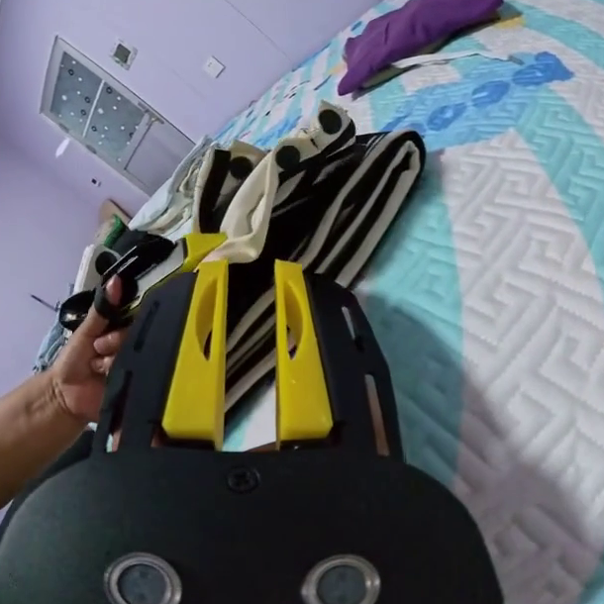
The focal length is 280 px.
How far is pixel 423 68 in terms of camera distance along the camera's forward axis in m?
0.306

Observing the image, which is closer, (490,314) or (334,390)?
(334,390)

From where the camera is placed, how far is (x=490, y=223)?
0.500 feet

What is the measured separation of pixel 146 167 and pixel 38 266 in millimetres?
1595

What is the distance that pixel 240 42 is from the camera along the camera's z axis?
3.396 ft

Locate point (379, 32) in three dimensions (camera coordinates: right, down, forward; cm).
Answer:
(16.8, -46.9, 34.7)

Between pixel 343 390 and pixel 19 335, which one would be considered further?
pixel 19 335

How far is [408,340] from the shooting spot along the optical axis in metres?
0.154

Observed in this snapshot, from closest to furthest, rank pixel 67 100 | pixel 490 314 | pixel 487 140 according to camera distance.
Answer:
pixel 490 314 < pixel 487 140 < pixel 67 100

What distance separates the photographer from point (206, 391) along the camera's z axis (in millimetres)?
68

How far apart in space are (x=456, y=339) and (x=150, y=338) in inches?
5.49

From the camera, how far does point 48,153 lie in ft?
6.016

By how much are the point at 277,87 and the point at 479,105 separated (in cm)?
125.6

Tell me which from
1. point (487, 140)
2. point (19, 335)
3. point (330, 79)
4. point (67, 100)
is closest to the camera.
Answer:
point (487, 140)

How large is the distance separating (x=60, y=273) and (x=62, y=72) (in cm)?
197.0

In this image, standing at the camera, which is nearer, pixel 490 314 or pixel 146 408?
pixel 146 408

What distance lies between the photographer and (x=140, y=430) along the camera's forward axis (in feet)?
0.184

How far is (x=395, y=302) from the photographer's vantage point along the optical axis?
174 millimetres

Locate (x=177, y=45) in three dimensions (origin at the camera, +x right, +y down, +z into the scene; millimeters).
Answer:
(-647, -1454, 1039)

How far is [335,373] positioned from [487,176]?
18.9 cm

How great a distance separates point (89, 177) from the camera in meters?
2.111

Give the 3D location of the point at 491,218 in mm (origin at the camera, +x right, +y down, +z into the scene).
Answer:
(123, -48, 153)

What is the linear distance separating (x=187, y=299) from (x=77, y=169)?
3226mm
